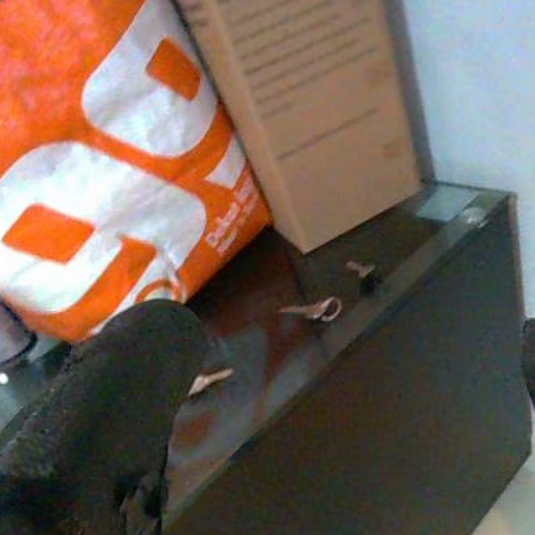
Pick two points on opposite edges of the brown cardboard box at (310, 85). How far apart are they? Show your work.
Actual span ≈ 17.9 cm
Edge pixels: (233, 119), (392, 50)
Span in pixels = √((392 - 233)² + (119 - 50)²) = 173 px
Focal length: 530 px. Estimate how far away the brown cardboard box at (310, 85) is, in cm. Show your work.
Depth = focal length · actual span / span in pixels = 530 · 17.9 / 173 = 54.8 cm
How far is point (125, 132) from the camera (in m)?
0.49
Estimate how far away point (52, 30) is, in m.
0.44
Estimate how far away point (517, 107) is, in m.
0.54
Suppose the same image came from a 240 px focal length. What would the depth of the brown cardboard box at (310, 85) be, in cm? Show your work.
Depth = focal length · actual span / span in pixels = 240 · 17.9 / 173 = 24.8 cm
